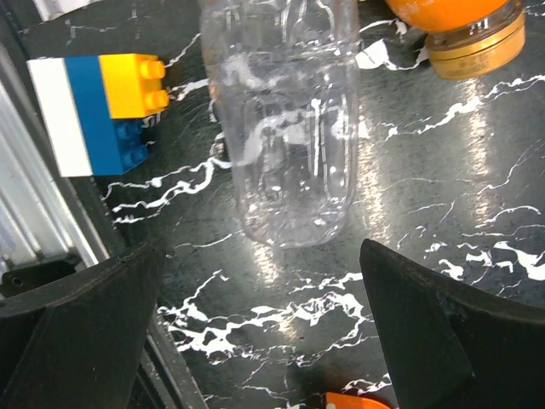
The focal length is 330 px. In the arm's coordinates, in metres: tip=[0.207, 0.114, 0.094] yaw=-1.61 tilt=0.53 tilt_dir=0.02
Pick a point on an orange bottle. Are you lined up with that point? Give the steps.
Orange bottle: pixel (460, 29)
Going straight down, the gripper lands at: (267, 193)
Offset right in the picture ≈ 0.087 m
Offset up in the picture ≈ 0.092 m
Picture right, in the arm's axes = (cos(yaw), sin(yaw)) = (cos(-1.61), sin(-1.61)) = (-0.039, -0.999)
Picture up, in the arm's axes = (-sin(yaw), cos(yaw)) = (0.999, -0.039)
Move = offset right × picture right + offset up × picture up = 0.087 × (-0.039, -0.999) + 0.092 × (0.999, -0.039) = (0.089, -0.091) m
Target = tip + move = (0.207, 0.114) + (0.089, -0.091) = (0.296, 0.023) m
Distance to move = √(0.089² + (-0.091)²) = 0.127 m
Lined up (within 0.02 m)? 0.127 ≥ 0.02, so no
